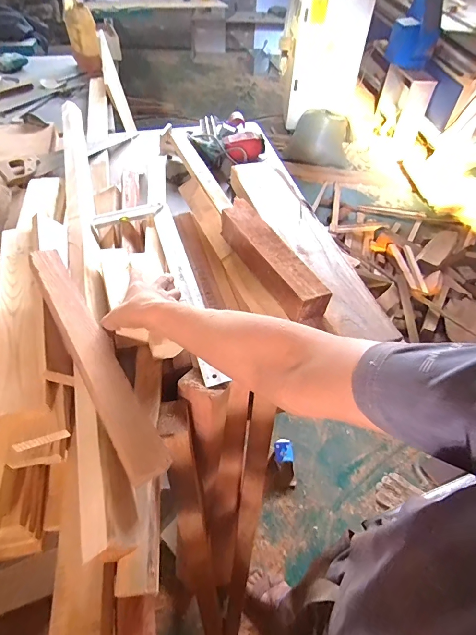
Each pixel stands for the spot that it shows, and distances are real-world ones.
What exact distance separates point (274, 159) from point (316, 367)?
117.7 centimetres

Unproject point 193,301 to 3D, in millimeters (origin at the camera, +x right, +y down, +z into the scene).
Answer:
(-80, -28, 657)

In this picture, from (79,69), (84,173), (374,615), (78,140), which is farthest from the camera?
(79,69)

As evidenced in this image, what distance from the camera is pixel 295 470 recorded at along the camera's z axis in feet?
4.750

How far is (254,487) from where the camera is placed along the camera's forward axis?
0.726m

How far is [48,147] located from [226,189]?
24.76 inches

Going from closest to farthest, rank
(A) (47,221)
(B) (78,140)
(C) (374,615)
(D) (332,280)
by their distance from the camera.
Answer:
(C) (374,615) → (D) (332,280) → (A) (47,221) → (B) (78,140)

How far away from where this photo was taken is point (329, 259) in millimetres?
749

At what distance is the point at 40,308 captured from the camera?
607mm

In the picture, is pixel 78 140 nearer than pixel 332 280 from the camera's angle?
No

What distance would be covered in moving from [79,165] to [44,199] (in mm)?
145

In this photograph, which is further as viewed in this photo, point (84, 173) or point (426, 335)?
point (426, 335)

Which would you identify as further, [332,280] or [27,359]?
[332,280]

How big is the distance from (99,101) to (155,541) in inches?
63.89

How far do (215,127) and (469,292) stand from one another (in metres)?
1.702

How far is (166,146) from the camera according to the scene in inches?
49.73

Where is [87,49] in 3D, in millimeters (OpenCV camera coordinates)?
(-708, -1258, 1720)

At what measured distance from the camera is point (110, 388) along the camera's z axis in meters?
0.480

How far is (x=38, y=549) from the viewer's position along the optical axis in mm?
538

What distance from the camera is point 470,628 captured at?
0.212m

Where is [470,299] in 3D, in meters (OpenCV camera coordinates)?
(1.336, -0.102, 2.123)

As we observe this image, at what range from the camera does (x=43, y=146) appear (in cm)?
124.5

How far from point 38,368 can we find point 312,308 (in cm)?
43.2
